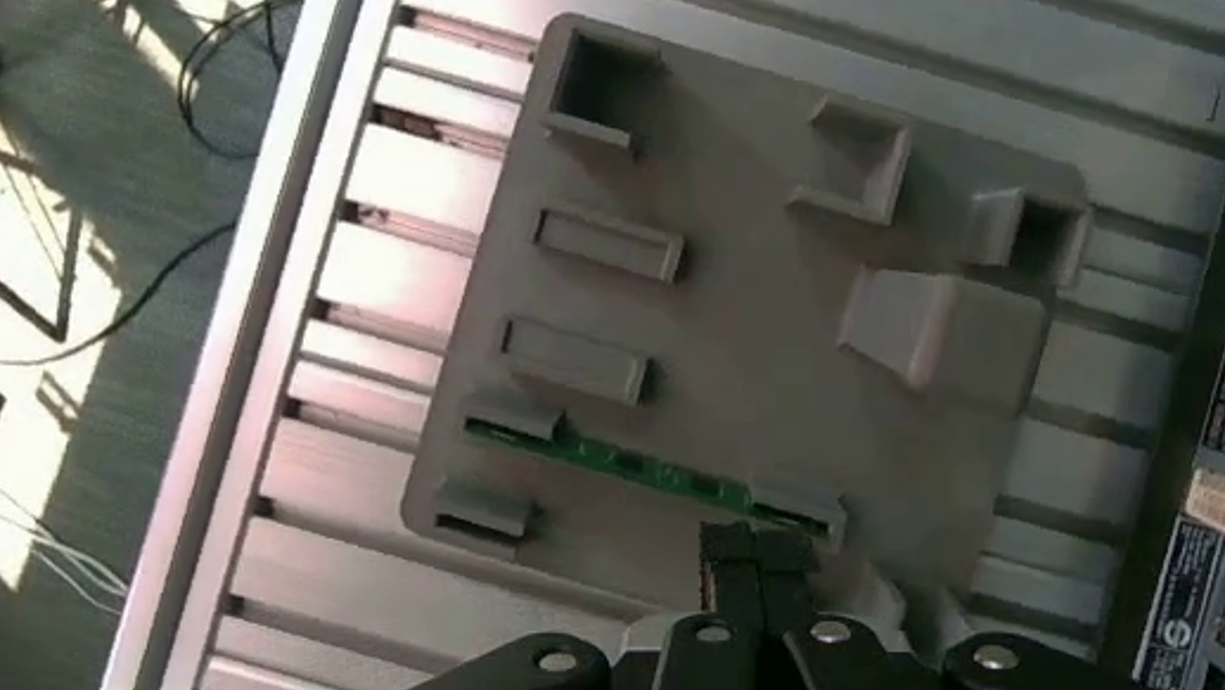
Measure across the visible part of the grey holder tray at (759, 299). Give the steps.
Physical size ≈ 21.4 cm
Edge pixels: (475, 266), (1012, 429)
Size in pixels = √((1012 − 475)² + (429 − 266)²) = 561 px
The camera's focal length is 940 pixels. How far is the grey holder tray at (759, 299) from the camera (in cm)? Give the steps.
Distance from the camera = focal length × physical size / size in pixels = 940 × 21.4 / 561 = 35.9 cm
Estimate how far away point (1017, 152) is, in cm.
36.0
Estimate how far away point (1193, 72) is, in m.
0.368
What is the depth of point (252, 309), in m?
0.364
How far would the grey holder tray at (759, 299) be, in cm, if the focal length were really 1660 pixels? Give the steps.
Distance from the camera = focal length × physical size / size in pixels = 1660 × 21.4 / 561 = 63.3 cm
